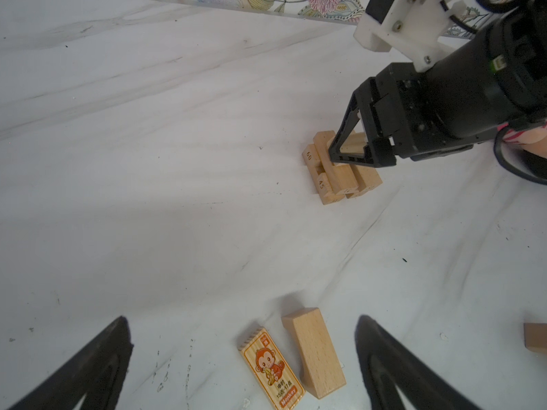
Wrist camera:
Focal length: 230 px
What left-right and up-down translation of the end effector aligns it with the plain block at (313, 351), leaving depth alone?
Right by 62 millimetres; down by 114 millimetres.

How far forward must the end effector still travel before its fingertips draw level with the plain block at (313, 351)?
Around 62 millimetres.

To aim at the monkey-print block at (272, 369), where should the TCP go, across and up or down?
Right by 26 millimetres; down by 127 millimetres.

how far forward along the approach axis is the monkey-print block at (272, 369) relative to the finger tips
Around 56 millimetres.

